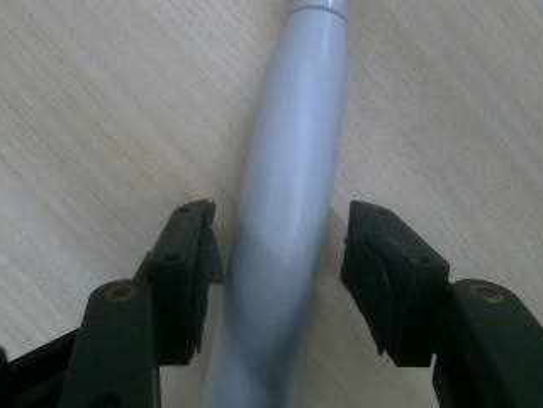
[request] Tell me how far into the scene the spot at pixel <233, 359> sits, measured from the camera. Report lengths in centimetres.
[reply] ~10.5 centimetres
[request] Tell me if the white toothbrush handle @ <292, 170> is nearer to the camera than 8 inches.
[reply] yes
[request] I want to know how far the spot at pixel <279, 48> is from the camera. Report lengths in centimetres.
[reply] ~11.0 centimetres
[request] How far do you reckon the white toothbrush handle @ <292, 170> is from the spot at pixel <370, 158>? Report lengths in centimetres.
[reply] ~3.8 centimetres
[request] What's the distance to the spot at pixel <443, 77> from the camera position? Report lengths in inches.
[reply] ~5.1 inches
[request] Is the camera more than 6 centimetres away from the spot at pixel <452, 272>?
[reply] yes
